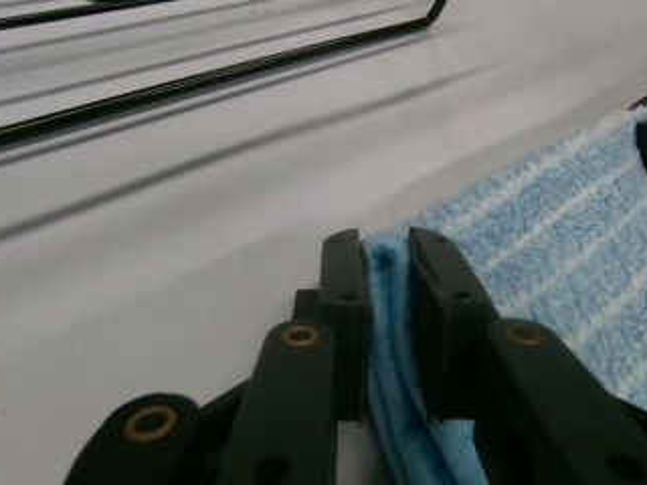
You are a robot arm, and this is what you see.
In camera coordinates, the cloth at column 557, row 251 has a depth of 0.11 meters.
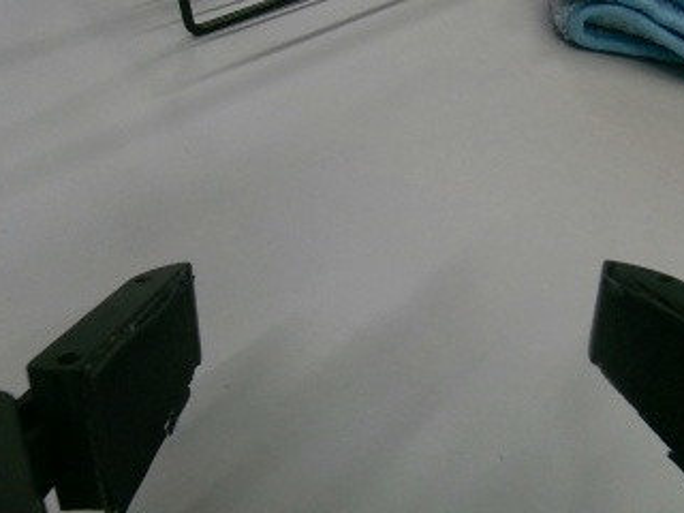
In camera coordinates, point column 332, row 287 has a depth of 0.13 meters.
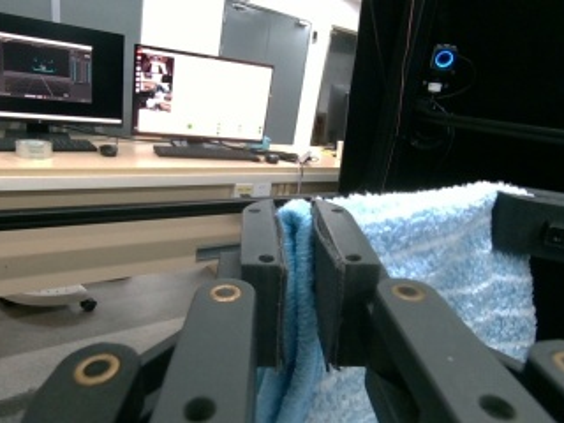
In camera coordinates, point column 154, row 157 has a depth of 1.39 meters.
